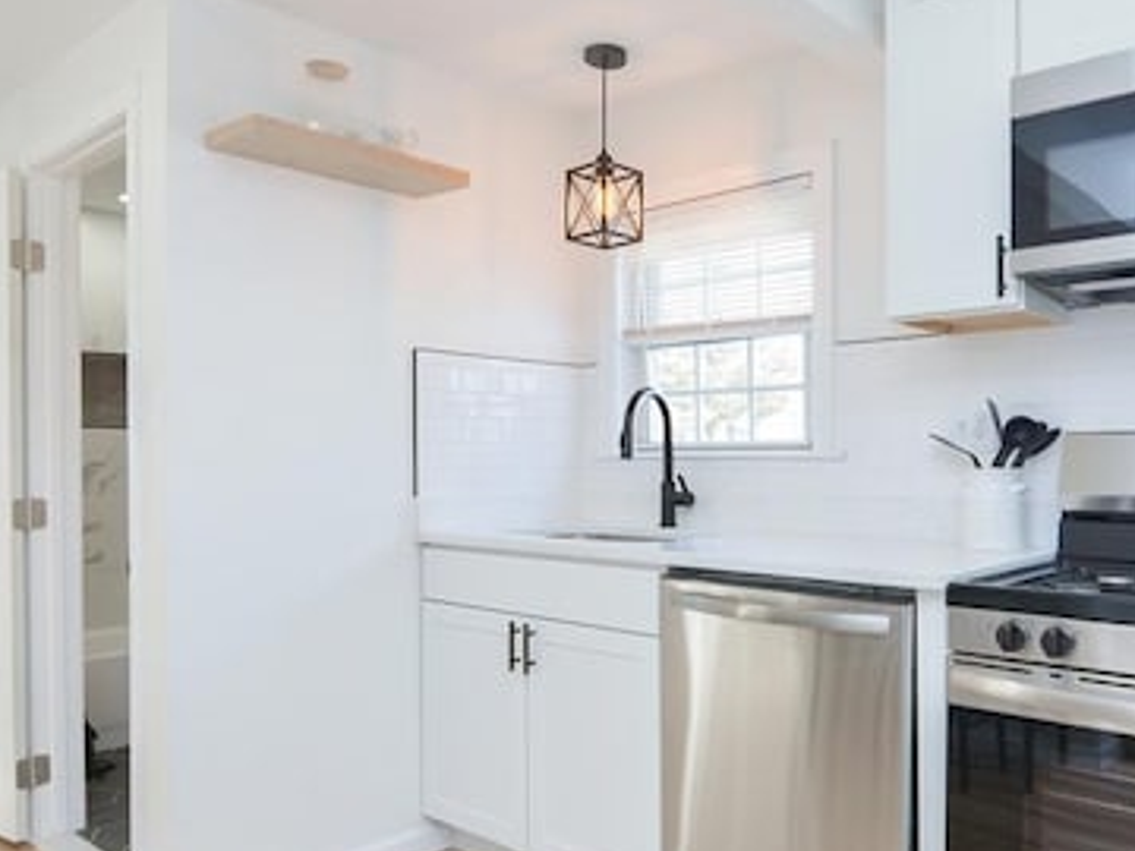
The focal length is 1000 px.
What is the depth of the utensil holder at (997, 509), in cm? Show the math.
Edges: (992, 466), (992, 550)
Actual size ≈ 20.9 cm
Size in pixels = 550 - 466 = 84 px
Distance from the camera = focal length * actual size / size in pixels = 1000 * 20.9 / 84 = 248.8 cm
